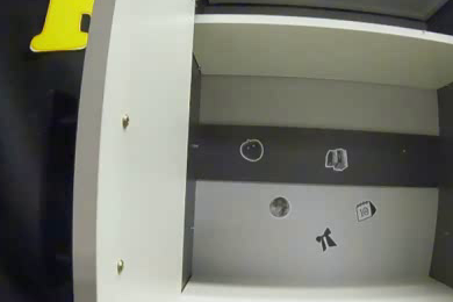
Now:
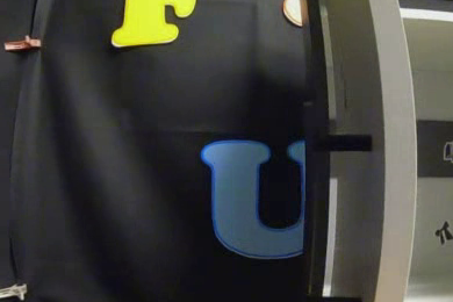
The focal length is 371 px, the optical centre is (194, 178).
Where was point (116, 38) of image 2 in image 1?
[34, 44]
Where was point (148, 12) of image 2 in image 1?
[66, 19]
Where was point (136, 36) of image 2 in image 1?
[52, 42]
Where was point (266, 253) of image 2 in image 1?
hidden
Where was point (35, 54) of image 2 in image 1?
out of view
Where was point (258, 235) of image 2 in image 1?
hidden
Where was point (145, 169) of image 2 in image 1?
[51, 170]
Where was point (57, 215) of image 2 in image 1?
out of view
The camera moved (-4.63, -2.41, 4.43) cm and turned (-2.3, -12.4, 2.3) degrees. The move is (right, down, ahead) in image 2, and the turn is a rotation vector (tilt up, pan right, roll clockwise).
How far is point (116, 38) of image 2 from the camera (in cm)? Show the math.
Match in image 1: (34, 44)
Lens distortion: too large to triangulate
Depth ≈ 94.6 cm
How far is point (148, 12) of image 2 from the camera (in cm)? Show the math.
Match in image 1: (66, 19)
Lens distortion: too large to triangulate
Depth ≈ 94.7 cm
